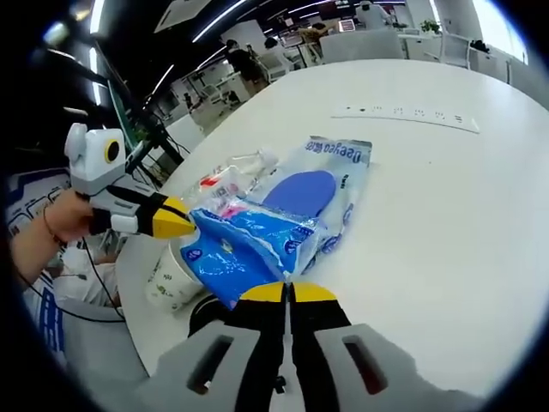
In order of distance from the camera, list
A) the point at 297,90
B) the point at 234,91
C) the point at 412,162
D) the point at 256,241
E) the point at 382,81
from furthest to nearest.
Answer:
the point at 234,91 → the point at 297,90 → the point at 382,81 → the point at 412,162 → the point at 256,241

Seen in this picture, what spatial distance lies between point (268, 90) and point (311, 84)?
239mm

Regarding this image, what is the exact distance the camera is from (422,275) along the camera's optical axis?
0.110m

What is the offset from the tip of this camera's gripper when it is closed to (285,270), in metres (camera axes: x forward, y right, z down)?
(0.002, -0.011, -0.002)

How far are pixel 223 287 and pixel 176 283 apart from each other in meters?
0.057

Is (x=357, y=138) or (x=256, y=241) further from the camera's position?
(x=357, y=138)

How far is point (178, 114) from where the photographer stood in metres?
2.243

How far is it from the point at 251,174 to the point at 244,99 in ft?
13.714

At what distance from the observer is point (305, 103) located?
0.413m

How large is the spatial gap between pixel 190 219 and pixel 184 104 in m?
2.910

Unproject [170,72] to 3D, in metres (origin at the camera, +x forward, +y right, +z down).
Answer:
(3.420, -3.265, -3.665)

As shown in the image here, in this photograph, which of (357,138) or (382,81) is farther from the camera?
(382,81)

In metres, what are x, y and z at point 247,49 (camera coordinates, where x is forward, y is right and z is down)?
(2.427, -0.679, -2.794)

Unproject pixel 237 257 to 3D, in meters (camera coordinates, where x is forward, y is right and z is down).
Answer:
(0.161, -0.044, 0.054)

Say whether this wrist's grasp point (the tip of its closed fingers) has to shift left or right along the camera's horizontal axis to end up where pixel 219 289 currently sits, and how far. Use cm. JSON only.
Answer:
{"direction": "left", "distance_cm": 7.0}

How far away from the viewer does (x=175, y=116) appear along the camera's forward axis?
2.278m

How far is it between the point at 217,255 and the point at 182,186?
31.4cm

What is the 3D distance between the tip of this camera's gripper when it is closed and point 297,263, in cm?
1.1

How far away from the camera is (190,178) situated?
0.408 m

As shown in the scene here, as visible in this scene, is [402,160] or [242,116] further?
[242,116]

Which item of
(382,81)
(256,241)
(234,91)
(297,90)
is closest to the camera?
(256,241)

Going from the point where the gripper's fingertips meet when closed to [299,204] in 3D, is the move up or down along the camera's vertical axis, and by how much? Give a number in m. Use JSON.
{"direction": "up", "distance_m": 0.051}

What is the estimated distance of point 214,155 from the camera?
0.428 metres

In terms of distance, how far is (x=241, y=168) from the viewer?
0.766 feet

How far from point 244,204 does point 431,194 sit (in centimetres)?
21.5

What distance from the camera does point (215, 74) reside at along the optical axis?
3987 mm

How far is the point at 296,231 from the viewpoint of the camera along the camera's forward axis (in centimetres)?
15.8
